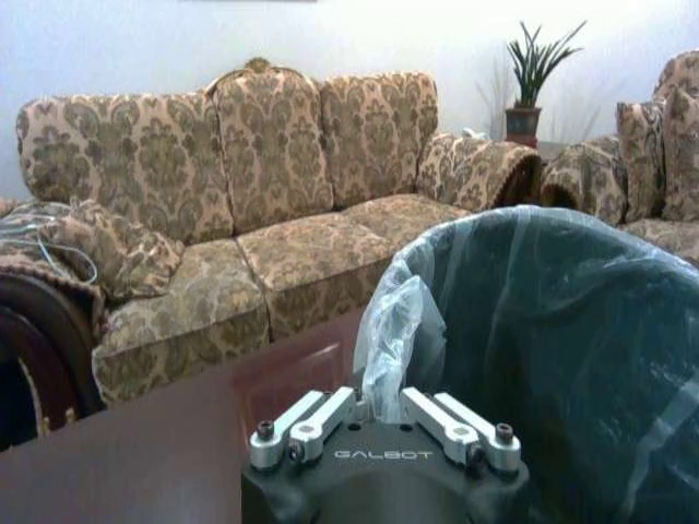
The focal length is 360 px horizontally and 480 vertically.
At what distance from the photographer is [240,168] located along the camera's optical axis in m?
1.750

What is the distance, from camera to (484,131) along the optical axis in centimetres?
284.6

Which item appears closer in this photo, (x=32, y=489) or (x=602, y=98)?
(x=32, y=489)

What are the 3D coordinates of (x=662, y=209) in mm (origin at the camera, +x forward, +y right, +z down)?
(1545, 1357, -186)

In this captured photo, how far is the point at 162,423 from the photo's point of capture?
714mm

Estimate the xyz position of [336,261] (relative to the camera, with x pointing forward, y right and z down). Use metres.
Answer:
(1.390, -0.064, -0.013)

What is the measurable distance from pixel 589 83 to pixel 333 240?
9.103 ft

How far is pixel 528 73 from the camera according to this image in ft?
8.547

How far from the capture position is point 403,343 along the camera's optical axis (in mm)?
213

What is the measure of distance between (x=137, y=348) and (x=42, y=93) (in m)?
1.167

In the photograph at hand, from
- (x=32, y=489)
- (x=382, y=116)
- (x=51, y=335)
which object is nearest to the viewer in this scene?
(x=32, y=489)

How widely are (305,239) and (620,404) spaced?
138.9 centimetres

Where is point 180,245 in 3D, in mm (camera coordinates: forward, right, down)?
(1606, -783, -70)

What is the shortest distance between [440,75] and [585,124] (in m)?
1.483

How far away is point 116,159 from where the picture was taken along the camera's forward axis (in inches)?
59.52

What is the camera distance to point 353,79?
6.516 ft

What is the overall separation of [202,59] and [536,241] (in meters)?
2.000

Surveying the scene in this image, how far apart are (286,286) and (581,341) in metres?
1.105

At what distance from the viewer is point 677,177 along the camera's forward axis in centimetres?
149.0

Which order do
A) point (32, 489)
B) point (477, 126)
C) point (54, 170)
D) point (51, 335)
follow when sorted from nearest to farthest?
point (32, 489) < point (51, 335) < point (54, 170) < point (477, 126)

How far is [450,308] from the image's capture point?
11.74 inches

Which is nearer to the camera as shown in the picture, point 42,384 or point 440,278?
point 440,278

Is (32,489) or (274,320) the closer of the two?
(32,489)
